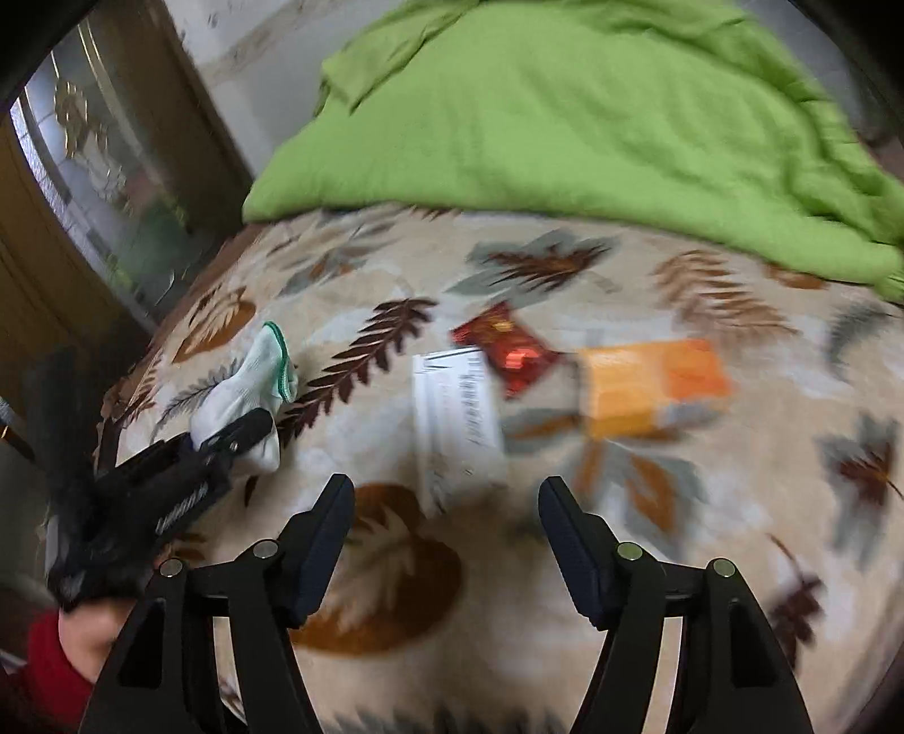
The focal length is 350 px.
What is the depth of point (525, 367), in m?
0.221
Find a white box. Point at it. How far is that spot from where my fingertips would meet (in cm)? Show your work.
Where the fingertips would meet: at (449, 486), depth ≈ 12.9 cm
White box: at (452, 407), depth ≈ 22.5 cm
Ahead = object depth - fingertip depth = 22.5 - 12.9 = 9.6 cm
Right of the fingertips ≈ 0.3 cm
Down from the fingertips ≈ -2.6 cm
Total distance = √(ahead² + right² + down²) = √(9.6² + 0.3² + (-2.6)²) = 10.0 cm
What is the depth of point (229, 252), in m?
0.554
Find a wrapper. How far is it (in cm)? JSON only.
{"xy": [509, 350], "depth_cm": 22.5}
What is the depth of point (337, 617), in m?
0.167
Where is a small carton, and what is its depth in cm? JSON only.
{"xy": [650, 390], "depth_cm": 18.3}
